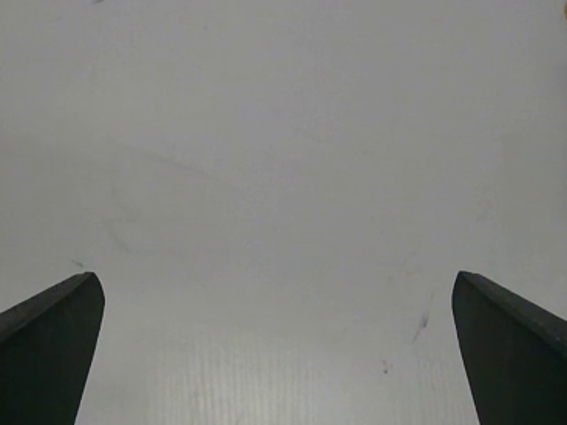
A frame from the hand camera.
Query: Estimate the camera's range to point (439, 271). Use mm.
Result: 446 millimeters.
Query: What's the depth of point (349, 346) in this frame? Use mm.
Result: 403 millimeters.
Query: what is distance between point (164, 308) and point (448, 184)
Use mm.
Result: 240 millimeters.
